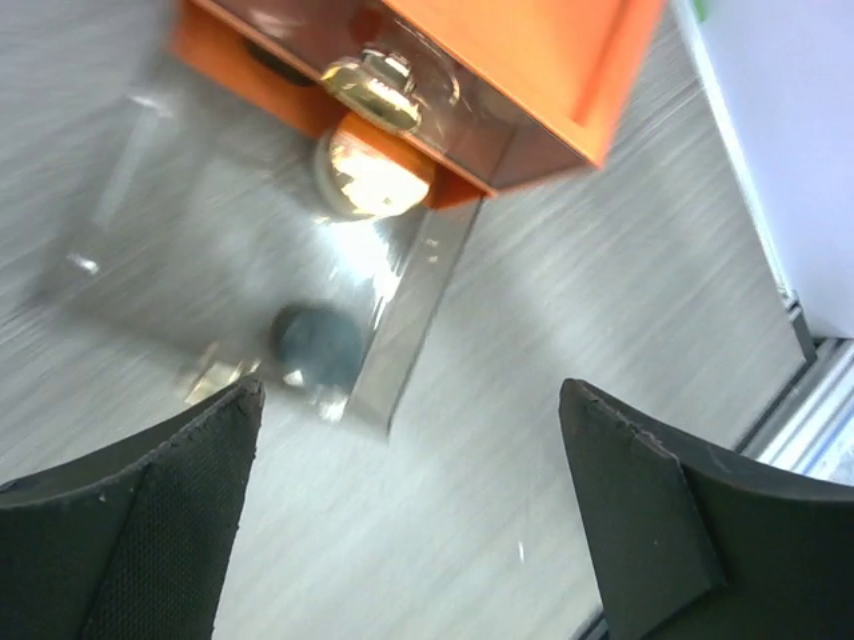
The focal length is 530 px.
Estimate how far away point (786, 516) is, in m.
0.059
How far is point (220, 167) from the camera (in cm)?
27.8
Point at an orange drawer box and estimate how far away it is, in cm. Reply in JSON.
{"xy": [511, 94], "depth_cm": 18.2}
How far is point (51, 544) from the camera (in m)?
0.062
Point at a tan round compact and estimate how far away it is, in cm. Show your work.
Pixel: (371, 174)
Endpoints: (318, 148), (420, 203)
Apparent span = √((420 − 318)² + (203 − 148)²) = 116 px
Physical span ≈ 5.9 cm
Distance from the camera = focal length × physical span ÷ apparent span = 530 × 5.9 ÷ 116 = 27.0 cm
